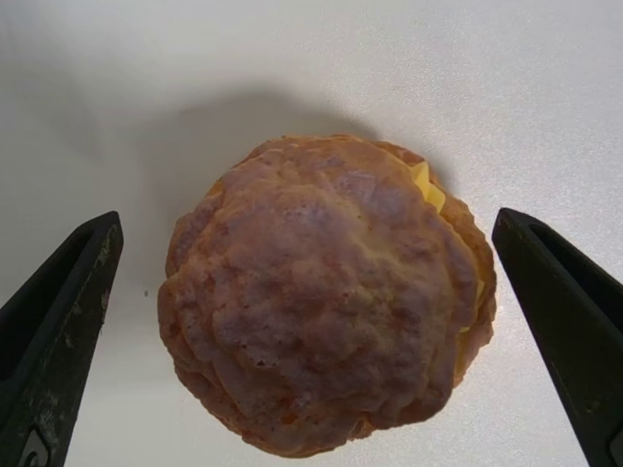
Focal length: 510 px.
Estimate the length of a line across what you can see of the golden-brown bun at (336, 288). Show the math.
Real size ~ 6.0 cm
Edge pixels: (207, 409), (427, 203)
Size in the image = sqrt((427 - 207)**2 + (409 - 203)**2) = 301 px
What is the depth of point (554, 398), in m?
0.16
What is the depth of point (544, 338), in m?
0.10
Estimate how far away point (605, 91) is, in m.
0.14
